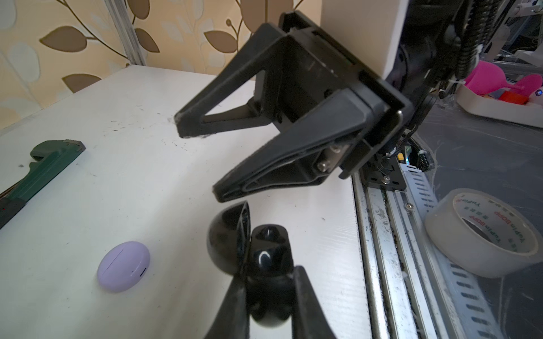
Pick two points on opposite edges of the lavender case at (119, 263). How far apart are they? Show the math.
True size ~ 4.8 cm
Edge pixels: (108, 252), (138, 281)
Size in the image = sqrt((138 - 108)**2 + (281 - 252)**2) = 42 px
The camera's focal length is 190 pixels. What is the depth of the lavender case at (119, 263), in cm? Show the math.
Depth = focal length * true size / size in the image = 190 * 4.8 / 42 = 21.7 cm
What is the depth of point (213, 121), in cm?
12.1
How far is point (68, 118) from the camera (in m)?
0.426
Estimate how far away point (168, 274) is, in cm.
22.2
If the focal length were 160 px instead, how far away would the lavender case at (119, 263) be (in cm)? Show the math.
Depth = focal length * true size / size in the image = 160 * 4.8 / 42 = 18.3 cm
